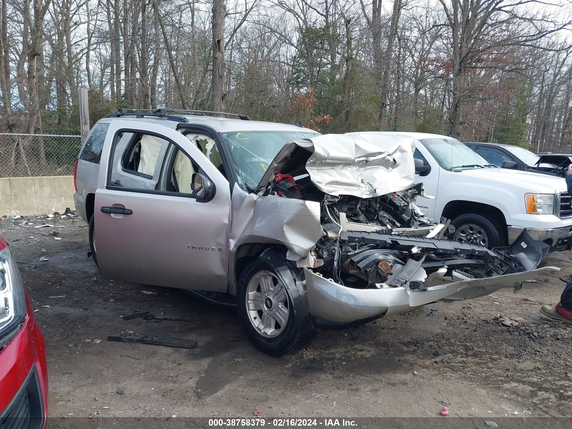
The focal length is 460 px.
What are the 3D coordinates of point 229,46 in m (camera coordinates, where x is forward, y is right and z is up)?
(16.97, -2.11, 6.24)

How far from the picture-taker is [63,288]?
550cm

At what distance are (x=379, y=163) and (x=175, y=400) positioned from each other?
2633 mm

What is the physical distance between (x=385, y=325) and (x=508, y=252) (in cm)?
131

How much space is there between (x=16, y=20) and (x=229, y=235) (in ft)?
56.8

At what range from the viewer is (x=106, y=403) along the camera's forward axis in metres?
3.10

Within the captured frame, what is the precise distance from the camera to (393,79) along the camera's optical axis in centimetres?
1950

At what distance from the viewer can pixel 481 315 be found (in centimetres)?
475

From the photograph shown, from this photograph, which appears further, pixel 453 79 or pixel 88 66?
pixel 88 66

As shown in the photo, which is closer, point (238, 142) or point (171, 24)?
point (238, 142)

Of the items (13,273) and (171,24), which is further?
(171,24)

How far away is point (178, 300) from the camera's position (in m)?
5.12

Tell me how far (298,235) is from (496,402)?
1.78 m

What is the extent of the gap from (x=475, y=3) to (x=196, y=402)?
577 inches

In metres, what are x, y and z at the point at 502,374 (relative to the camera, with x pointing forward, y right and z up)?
(3.51, 1.66, -1.23)

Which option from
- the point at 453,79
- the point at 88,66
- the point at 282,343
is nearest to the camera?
the point at 282,343

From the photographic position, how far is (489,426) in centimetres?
285

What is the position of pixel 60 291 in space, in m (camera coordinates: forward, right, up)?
(5.41, -2.66, -0.91)

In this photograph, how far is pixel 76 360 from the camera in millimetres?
3707

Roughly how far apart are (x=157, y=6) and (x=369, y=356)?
13.0 m

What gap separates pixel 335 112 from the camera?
1703cm

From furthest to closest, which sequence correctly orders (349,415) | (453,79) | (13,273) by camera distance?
1. (453,79)
2. (349,415)
3. (13,273)

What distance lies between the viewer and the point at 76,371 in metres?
3.53
